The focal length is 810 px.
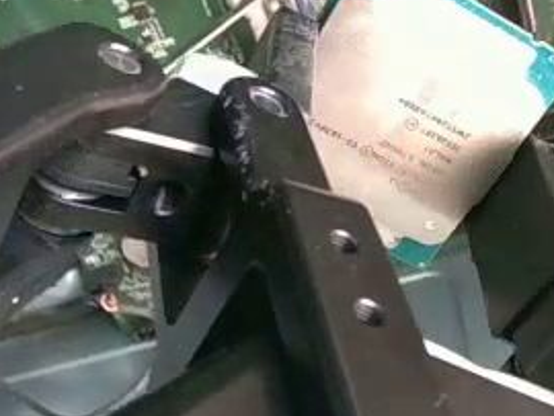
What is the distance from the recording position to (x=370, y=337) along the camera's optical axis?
7.5 centimetres

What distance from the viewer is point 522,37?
136mm

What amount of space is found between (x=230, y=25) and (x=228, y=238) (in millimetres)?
183

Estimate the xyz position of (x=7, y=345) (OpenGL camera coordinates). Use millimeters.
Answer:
(-117, -59, -370)

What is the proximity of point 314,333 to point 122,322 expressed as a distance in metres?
0.276

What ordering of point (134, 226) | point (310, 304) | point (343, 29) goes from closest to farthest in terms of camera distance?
point (310, 304) < point (134, 226) < point (343, 29)

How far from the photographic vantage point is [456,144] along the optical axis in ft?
0.475

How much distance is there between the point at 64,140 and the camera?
9.3 cm

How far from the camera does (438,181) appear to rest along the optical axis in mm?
149

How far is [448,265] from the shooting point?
308 mm

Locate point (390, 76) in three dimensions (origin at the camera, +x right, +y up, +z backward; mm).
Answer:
(20, 23, -139)

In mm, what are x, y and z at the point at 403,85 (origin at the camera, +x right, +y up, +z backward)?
(22, 22, -140)

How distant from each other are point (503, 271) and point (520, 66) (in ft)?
0.117

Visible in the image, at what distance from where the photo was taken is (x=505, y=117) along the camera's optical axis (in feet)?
0.465

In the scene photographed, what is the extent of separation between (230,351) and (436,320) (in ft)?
0.716

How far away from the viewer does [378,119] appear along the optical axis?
144mm

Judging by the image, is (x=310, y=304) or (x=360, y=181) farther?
(x=360, y=181)

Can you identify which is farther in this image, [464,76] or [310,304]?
[464,76]

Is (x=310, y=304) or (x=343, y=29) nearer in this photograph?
(x=310, y=304)

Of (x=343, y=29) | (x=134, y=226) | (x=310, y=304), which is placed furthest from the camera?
(x=343, y=29)

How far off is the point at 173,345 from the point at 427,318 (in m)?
0.199

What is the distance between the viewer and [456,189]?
0.150m
